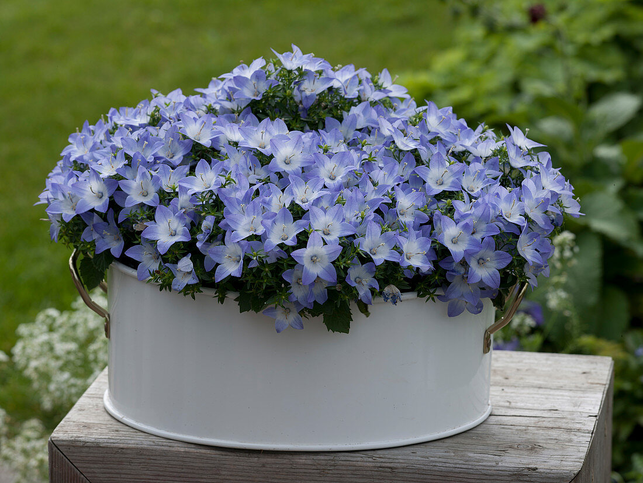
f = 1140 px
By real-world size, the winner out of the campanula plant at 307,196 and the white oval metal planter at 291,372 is the campanula plant.
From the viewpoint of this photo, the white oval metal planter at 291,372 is 1014 mm away.
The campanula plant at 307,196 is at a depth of 981 mm.
